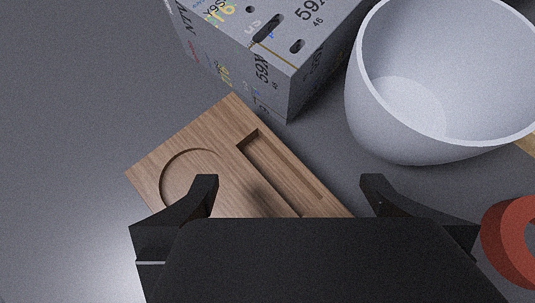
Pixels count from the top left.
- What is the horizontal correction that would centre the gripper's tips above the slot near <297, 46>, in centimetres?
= 8.8
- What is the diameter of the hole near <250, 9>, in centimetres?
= 0.6
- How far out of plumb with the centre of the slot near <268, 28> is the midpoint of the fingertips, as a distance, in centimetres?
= 10.2
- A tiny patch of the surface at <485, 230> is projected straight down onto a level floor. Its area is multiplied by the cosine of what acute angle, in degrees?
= 90
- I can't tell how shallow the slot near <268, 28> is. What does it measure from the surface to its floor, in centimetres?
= 0.9
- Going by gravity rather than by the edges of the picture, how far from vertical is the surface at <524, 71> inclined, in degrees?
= 3
